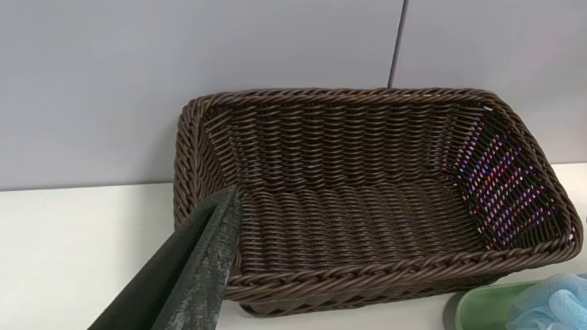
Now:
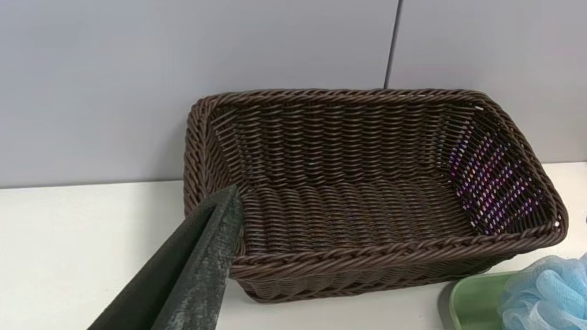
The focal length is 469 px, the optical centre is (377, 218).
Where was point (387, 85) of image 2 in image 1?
[391, 85]
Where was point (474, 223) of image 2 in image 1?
[481, 229]
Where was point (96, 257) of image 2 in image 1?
[83, 267]
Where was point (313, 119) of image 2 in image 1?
[312, 120]
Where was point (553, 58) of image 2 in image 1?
[567, 56]
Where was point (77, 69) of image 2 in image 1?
[59, 67]
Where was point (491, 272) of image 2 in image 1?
[499, 283]
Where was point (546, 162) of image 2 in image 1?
[556, 164]
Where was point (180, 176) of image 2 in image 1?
[171, 182]
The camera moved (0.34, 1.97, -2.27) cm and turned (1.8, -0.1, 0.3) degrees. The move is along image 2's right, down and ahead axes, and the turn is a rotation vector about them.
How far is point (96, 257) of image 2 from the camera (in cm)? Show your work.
Same point in image 1: (83, 267)
Lens distortion: small
Corrected for the turn = (83, 267) rotated by (-1.8, 0.1, -0.3) degrees = (83, 283)
Disparity in y = 283 - 257 = 26 px
Pixels from centre = 283 - 218 = 65 px
Depth = (focal length * move down - pixels from centre * move ahead) / disparity = (469 * 1.97 - 65 * (-2.27)) / 26 = (923.93 - (-147.55)) / 26 = 1071.48 / 26 = 41.2 cm
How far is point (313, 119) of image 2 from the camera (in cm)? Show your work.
Same point in image 1: (312, 120)
Lens distortion: small
Corrected for the turn = (312, 120) rotated by (-1.8, 0.1, -0.3) degrees = (313, 136)
Disparity in y = 136 - 119 = 17 px
Pixels from centre = 136 - 218 = -82 px
Depth = (focal length * move down - pixels from centre * move ahead) / disparity = (469 * 1.97 - (-82) * (-2.27)) / 17 = (923.93 - 186.14) / 17 = 737.79 / 17 = 43.4 cm
